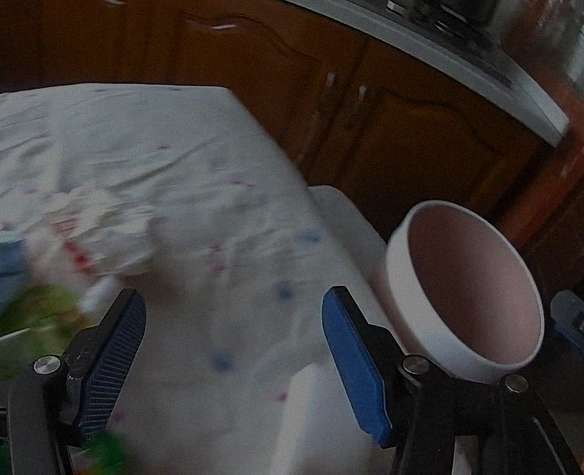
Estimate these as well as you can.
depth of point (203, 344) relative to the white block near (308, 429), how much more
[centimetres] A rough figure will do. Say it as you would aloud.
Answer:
four centimetres
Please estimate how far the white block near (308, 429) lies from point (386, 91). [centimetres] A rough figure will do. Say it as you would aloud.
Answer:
sixty-seven centimetres
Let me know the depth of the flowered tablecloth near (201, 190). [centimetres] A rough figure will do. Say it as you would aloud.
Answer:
thirty centimetres
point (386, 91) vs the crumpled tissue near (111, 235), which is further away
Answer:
point (386, 91)
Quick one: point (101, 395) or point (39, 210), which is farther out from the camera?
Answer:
point (39, 210)
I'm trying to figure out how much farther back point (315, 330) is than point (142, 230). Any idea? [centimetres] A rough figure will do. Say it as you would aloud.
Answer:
seven centimetres
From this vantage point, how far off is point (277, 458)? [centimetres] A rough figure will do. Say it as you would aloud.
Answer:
seventeen centimetres
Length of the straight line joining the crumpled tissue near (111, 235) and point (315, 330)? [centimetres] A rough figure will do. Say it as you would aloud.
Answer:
fifteen centimetres
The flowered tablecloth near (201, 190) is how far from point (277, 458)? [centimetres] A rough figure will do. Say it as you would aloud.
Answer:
twenty-two centimetres
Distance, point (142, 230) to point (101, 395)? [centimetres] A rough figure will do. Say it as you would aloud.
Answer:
twelve centimetres
